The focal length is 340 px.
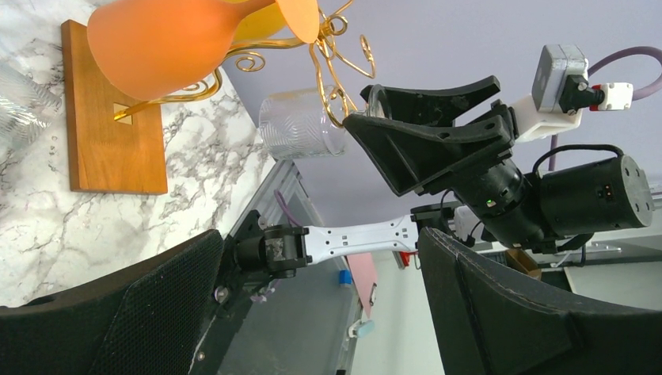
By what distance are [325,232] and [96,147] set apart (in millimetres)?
341

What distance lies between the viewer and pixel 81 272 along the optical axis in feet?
1.308

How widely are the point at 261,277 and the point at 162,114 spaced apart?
0.317 metres

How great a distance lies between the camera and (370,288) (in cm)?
118.3

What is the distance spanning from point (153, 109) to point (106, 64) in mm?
246

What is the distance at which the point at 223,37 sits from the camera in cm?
27.1

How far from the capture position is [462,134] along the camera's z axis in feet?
0.834

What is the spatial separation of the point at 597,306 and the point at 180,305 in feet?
0.357

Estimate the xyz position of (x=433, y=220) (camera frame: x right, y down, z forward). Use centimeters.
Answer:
(17.6, 5.6, 58.2)

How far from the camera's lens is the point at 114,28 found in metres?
0.268

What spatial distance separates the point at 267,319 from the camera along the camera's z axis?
26.79 inches

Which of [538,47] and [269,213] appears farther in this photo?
[269,213]

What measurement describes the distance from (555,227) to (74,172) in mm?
508

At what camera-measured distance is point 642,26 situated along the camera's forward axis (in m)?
0.548

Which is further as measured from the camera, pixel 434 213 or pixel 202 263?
pixel 434 213

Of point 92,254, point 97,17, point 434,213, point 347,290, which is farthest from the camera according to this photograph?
point 347,290

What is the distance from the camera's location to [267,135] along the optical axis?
0.339 meters

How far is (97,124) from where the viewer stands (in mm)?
429

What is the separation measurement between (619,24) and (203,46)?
65.9 cm

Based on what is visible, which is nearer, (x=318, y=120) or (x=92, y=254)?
(x=318, y=120)

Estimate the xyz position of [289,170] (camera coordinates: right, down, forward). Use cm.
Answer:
(-10.3, -4.1, 86.2)

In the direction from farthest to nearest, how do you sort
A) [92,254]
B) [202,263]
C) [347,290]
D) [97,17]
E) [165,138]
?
[347,290]
[165,138]
[92,254]
[97,17]
[202,263]

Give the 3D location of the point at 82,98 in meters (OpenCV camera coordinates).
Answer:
(-0.302, -0.108, 0.419)
